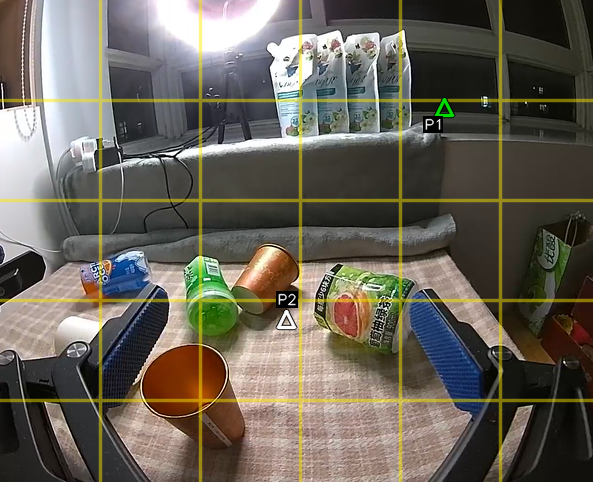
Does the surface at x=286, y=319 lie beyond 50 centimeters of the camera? no
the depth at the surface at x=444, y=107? The camera is 109 centimeters from the surface at x=444, y=107.
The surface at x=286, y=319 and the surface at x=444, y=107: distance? Roughly 121 centimeters.
